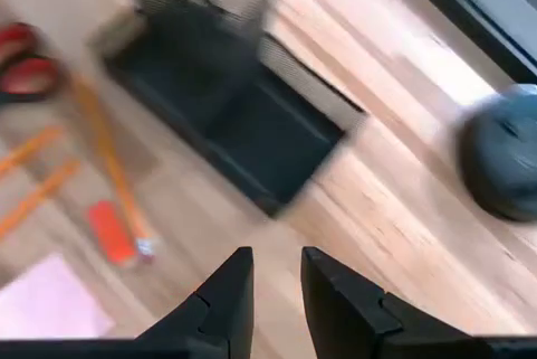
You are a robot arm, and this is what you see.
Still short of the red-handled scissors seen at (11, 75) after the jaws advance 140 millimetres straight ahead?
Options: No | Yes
Yes
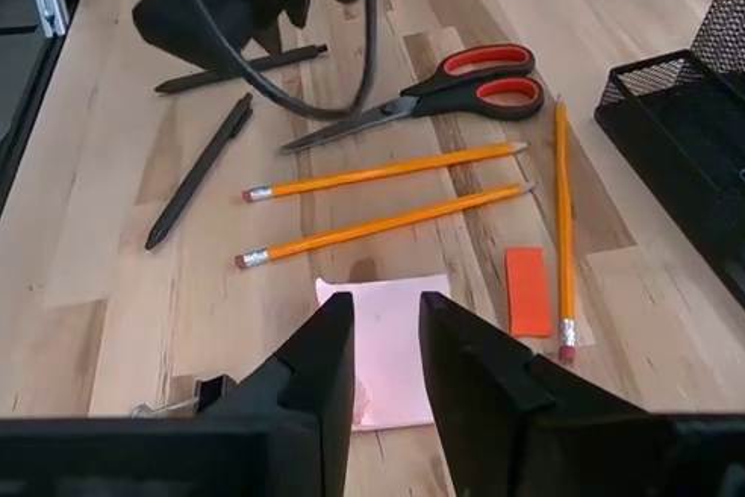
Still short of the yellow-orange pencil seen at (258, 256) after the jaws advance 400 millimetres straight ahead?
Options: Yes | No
No
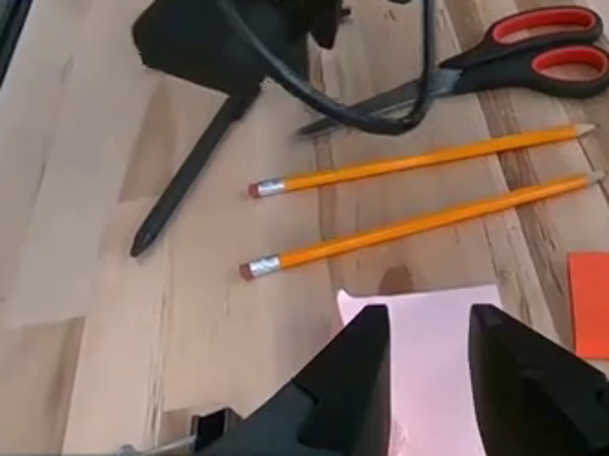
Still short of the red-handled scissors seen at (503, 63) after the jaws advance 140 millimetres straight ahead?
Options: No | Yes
Yes
